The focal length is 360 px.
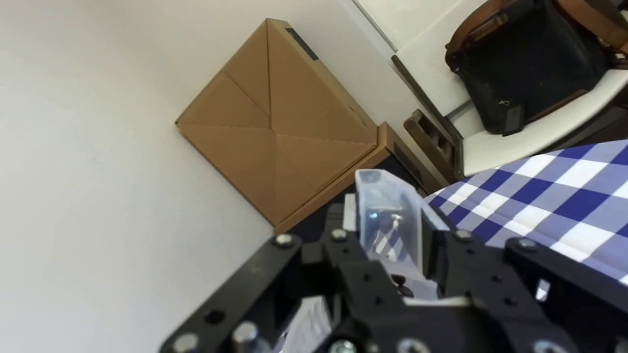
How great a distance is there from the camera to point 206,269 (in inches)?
36.46

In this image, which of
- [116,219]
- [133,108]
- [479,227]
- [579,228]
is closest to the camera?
[579,228]

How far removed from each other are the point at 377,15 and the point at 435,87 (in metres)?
0.391

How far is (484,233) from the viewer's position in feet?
1.610

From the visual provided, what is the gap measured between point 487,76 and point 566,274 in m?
1.360

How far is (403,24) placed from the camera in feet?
4.904

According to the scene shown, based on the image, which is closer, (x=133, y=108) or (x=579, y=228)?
(x=579, y=228)

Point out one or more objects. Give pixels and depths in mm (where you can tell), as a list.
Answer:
- cardboard box [274, 127]: 1269 mm
- dark bag [534, 63]: 1144 mm
- clear jug [392, 196]

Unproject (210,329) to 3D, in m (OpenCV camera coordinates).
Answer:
(-0.024, 0.036, 0.085)

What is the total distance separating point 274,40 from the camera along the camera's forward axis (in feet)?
3.740

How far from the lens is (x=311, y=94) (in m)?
1.190

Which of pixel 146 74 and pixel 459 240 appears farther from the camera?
pixel 146 74

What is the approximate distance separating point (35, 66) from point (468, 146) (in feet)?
4.358

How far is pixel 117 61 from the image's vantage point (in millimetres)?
1085

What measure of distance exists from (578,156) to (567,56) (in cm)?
80.6

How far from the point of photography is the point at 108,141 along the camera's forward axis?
861 millimetres

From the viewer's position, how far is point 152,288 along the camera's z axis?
0.745 meters

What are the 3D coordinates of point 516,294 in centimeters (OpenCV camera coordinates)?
(5.1, 3.0, 9.1)
